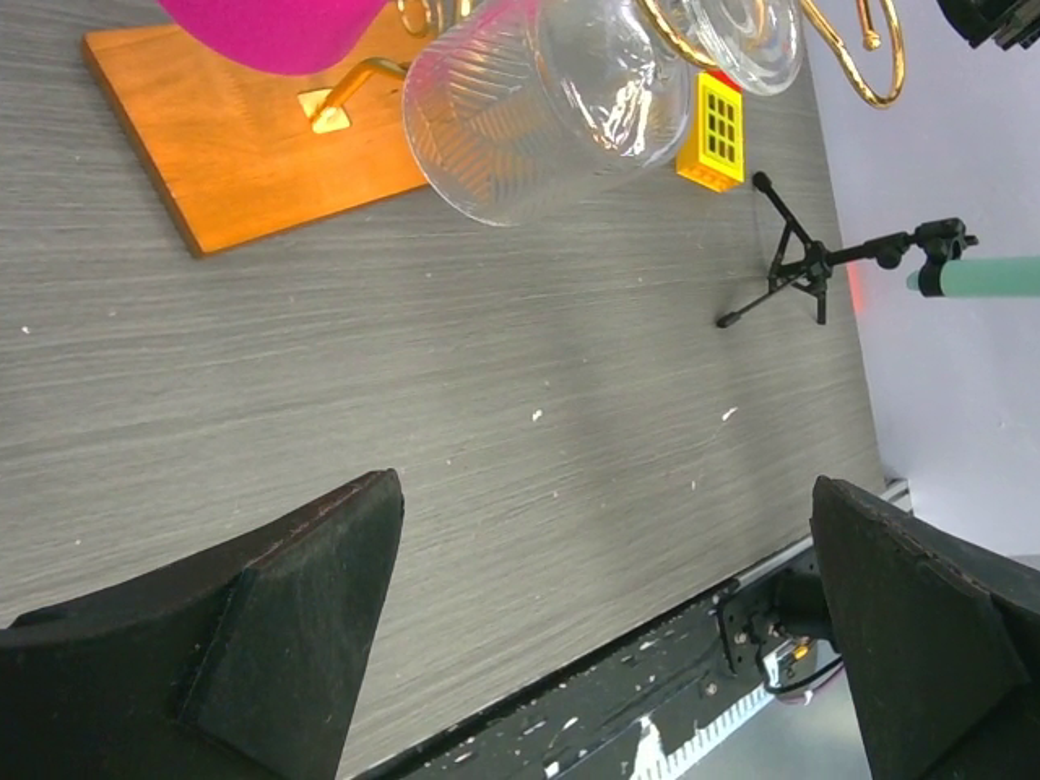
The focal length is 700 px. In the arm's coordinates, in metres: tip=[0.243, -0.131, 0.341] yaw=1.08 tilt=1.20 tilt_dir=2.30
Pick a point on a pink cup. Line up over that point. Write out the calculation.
Pink cup: pixel (283, 36)
Where the gripper would land: (221, 508)
Error right in the picture ≈ -0.044 m (as if seen from straight overhead; perspective puts the point's pixel right of the landing spot)
Error up in the picture ≈ 0.150 m
Picture right, in the arm's axes = (cos(yaw), sin(yaw)) = (cos(1.08), sin(1.08)) = (0.471, 0.882)
Picture up, in the arm's axes = (-sin(yaw), cos(yaw)) = (-0.882, 0.471)
Move = error right × picture right + error up × picture up = -0.044 × (0.471, 0.882) + 0.150 × (-0.882, 0.471) = (-0.153, 0.032) m
Goal = tip + move = (0.243, -0.131) + (-0.153, 0.032) = (0.090, -0.099) m
Distance to move = √((-0.153)² + 0.032²) = 0.156 m
Already lined up (within 0.02 m)? 0.156 ≥ 0.02, so no
